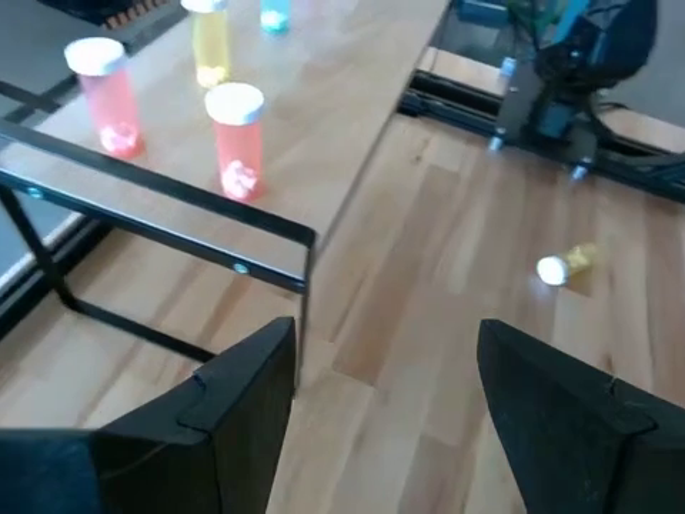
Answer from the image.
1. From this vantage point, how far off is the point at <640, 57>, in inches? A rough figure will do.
18
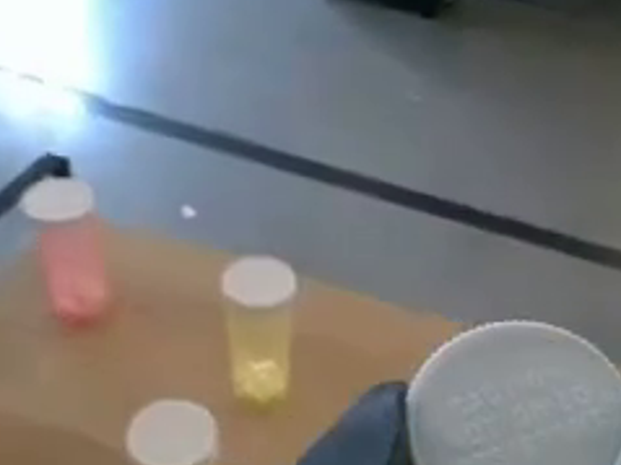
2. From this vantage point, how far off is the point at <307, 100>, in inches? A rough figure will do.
93
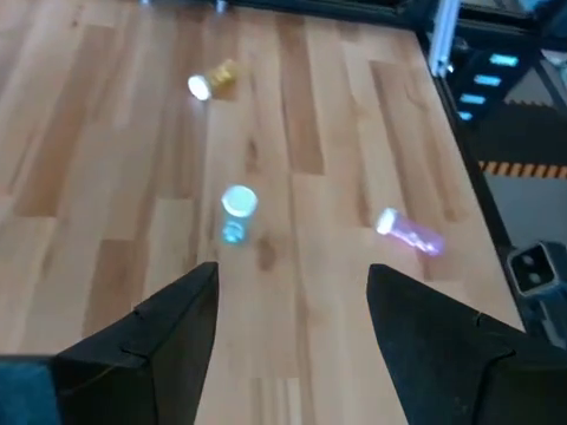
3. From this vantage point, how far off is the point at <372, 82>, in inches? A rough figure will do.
21
